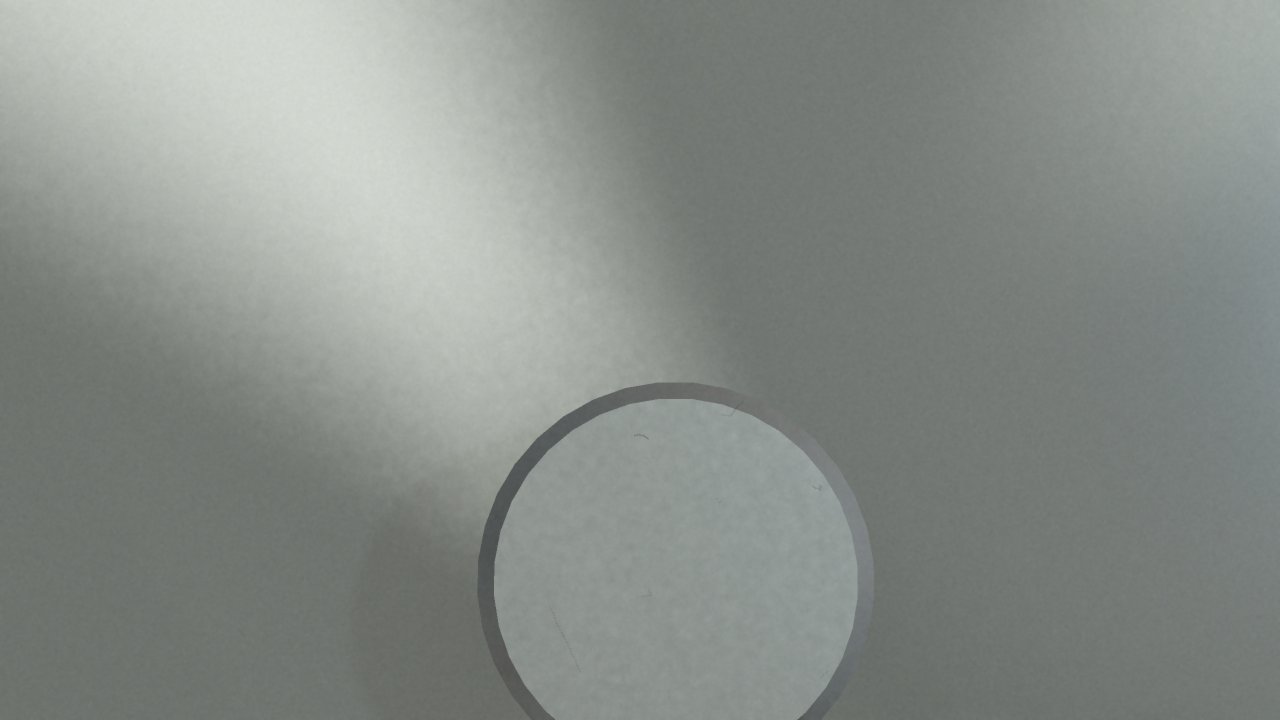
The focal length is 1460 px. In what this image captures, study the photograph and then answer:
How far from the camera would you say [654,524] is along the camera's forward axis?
31.1 cm

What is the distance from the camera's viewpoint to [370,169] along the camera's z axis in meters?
0.36

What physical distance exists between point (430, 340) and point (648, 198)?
2.47 inches

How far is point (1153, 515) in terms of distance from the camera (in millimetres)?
344

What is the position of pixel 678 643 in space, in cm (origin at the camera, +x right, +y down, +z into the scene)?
(0.8, 6.0, 30.7)

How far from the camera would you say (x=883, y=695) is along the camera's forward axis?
33.9 cm

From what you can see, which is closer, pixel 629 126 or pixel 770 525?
pixel 770 525

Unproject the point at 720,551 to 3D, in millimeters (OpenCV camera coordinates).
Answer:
(17, 41, 310)

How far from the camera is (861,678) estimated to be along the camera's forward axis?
0.34 meters

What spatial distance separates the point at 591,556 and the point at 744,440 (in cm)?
4.1

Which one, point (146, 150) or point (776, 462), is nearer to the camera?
point (776, 462)

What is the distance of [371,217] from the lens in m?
0.36

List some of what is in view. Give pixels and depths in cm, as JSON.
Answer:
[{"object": "can", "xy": [675, 564], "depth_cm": 30.9}]

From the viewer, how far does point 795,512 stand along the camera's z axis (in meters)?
0.31

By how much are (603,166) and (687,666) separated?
12.3cm

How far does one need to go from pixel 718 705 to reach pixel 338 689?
9.4 cm

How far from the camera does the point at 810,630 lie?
12.09 inches
